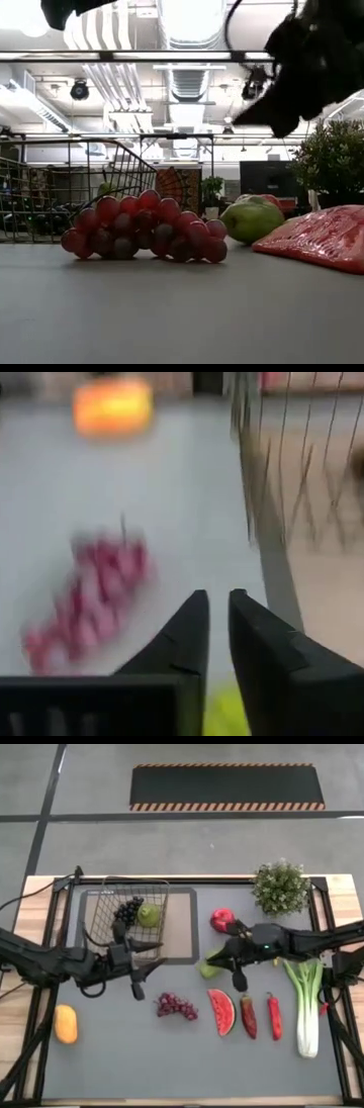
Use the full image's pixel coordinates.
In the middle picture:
how far away is the point at (145, 472) from the camera in this shot
1) 41.6 centimeters 2) 13.5 centimeters 3) 72.8 centimeters 4) 23.7 centimeters
Answer: 1) 41.6 centimeters
Estimate how far from the lens the point at (279, 557) is.
1) 19.9 centimeters 2) 12.9 centimeters 3) 8.4 centimeters 4) 30.6 centimeters
Answer: 4) 30.6 centimeters
If I'm looking through this camera, how far away is the point at (204, 405)?
1) 38.3 centimeters 2) 53.7 centimeters
Answer: 2) 53.7 centimeters
Could you figure out which of the point at (165, 642) and the point at (61, 440) is farther away?
1) the point at (165, 642) 2) the point at (61, 440)
Answer: 2) the point at (61, 440)
How far from the camera would you say the point at (209, 519) is?
1) 34.8 centimeters 2) 15.1 centimeters 3) 22.9 centimeters
Answer: 1) 34.8 centimeters
How much distance separates the camera from the point at (31, 532)?
1) 56.3 centimeters 2) 89.4 centimeters 3) 22.3 centimeters 4) 35.4 centimeters
Answer: 4) 35.4 centimeters
What's the distance between the point at (209, 519) and the point at (31, 532)?
1) 18.9 centimeters 2) 28.4 centimeters
Answer: 1) 18.9 centimeters
